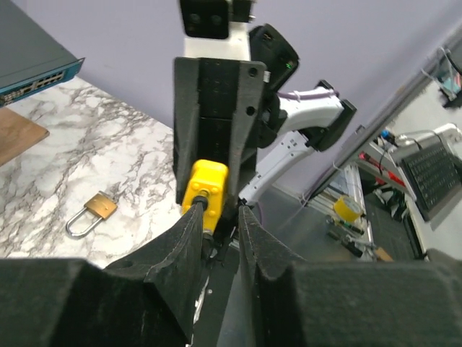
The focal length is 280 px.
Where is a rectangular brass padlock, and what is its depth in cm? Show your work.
Position in the image: (99, 205)
Opposite edges: (92, 198), (110, 215)
Span in the image = √((110 − 92)² + (215 − 198)²) = 25 px
Physical span ≈ 5.8 cm
Distance from the camera = focal length × physical span ÷ span in the image = 280 × 5.8 ÷ 25 = 65.0 cm
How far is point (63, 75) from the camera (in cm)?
51.3
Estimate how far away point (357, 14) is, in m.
0.648
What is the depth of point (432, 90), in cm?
322.7
